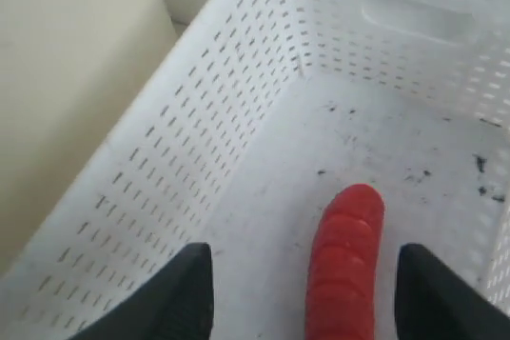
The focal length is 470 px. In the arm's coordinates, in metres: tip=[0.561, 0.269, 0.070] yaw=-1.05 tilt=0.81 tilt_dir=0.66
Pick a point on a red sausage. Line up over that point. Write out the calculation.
Red sausage: pixel (344, 270)
Going straight down, the gripper lands at: (326, 309)
Offset right in the picture ≈ 0.007 m
Offset up in the picture ≈ 0.014 m
Picture right, in the arm's axes = (cos(yaw), sin(yaw)) = (cos(-1.05), sin(-1.05)) = (0.498, -0.867)
Picture up, in the arm's axes = (-sin(yaw), cos(yaw)) = (0.867, 0.498)
Move = offset right · picture right + offset up · picture up = 0.007 · (0.498, -0.867) + 0.014 · (0.867, 0.498) = (0.016, 0.001) m
Goal = tip + move = (0.561, 0.269) + (0.016, 0.001) = (0.577, 0.270) m
Length of the move = √(0.016² + 0.001²) = 0.016 m
Lined up before the move (within 0.02 m)? 0.016 < 0.02, so yes
